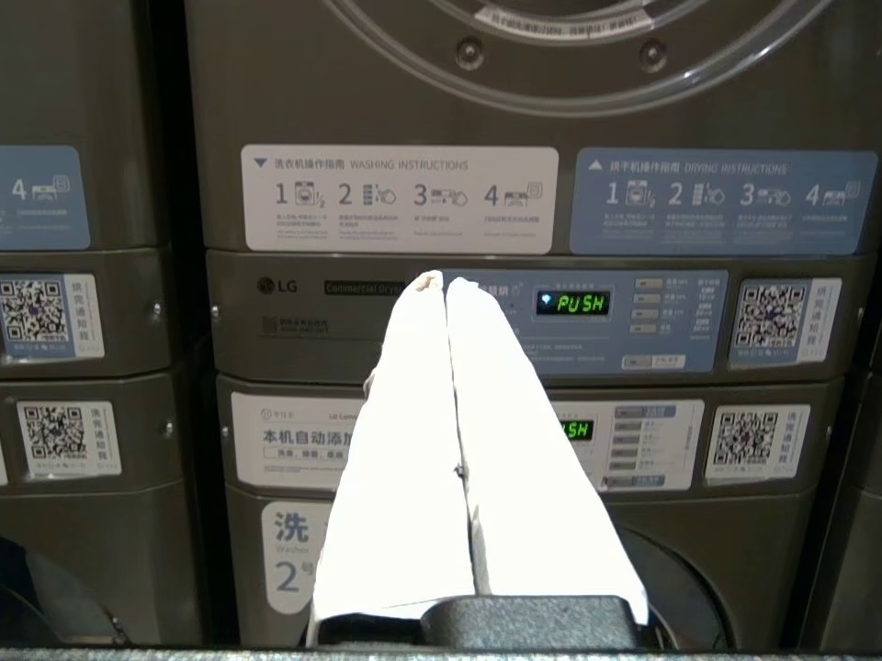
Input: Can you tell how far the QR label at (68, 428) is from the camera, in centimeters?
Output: Approx. 62.9 cm
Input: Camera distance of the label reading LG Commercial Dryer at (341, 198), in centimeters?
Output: Approx. 55.1 cm
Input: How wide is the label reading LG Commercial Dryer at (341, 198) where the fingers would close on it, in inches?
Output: Approx. 3.8 in
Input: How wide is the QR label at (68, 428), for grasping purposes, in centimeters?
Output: Approx. 9.6 cm
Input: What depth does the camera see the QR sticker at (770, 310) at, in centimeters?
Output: Approx. 59.0 cm
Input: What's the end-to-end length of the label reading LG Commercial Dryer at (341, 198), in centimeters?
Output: Approx. 28.4 cm
